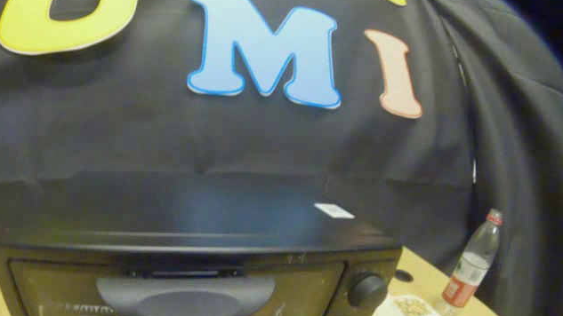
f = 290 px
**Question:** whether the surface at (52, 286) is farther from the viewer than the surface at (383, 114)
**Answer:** no

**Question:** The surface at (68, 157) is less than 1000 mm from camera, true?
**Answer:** yes

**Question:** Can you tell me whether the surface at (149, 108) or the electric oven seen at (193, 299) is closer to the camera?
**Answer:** the electric oven seen at (193, 299)

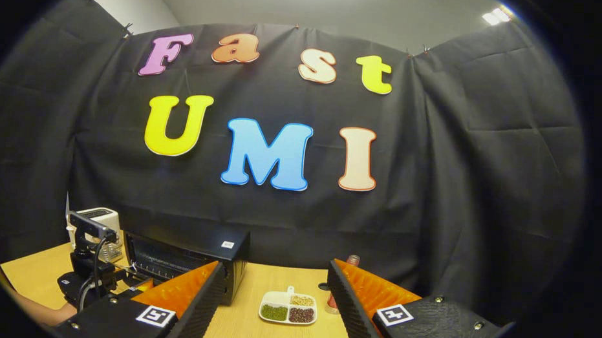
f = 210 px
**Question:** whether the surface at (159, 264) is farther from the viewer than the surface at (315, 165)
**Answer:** no

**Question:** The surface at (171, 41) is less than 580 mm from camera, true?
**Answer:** no

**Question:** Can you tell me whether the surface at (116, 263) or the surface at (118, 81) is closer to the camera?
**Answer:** the surface at (116, 263)

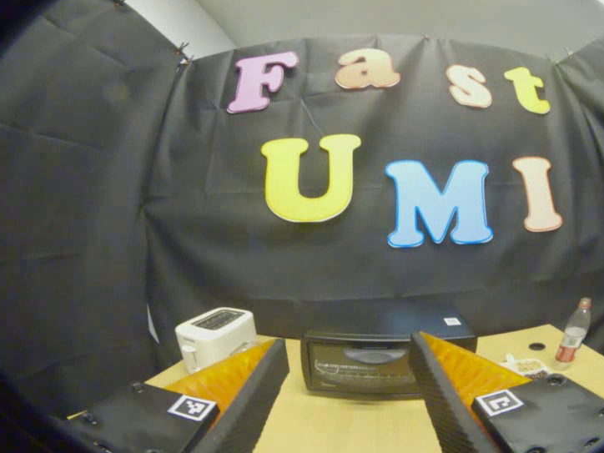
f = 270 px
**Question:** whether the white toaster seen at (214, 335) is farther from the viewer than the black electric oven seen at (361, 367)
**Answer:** yes

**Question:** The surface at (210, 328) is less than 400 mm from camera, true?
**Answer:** no

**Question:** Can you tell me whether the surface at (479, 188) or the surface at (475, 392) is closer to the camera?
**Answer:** the surface at (475, 392)

